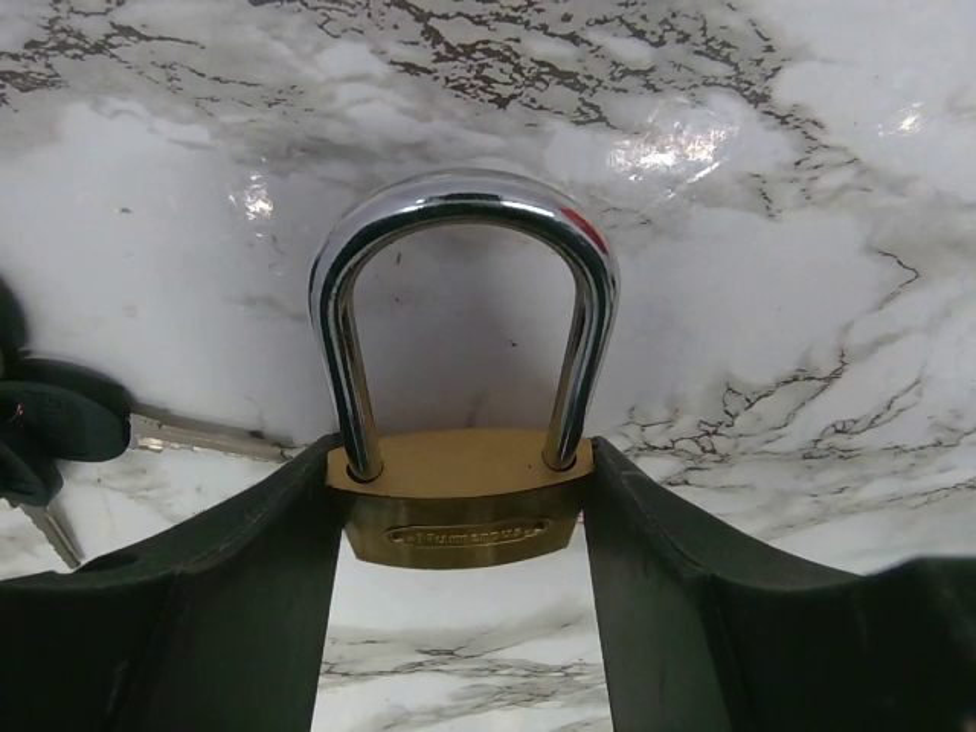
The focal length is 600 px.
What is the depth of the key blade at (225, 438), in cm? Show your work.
Physical size ≈ 3.4 cm
Edge pixels: (132, 431), (278, 443)
Size in the image = √((278 - 132)² + (443 - 431)²) = 146 px
Distance from the camera = focal length × physical size / size in the image = 600 × 3.4 / 146 = 14.0 cm
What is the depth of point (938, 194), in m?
0.122
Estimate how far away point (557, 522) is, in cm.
13.2
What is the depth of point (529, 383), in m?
0.143
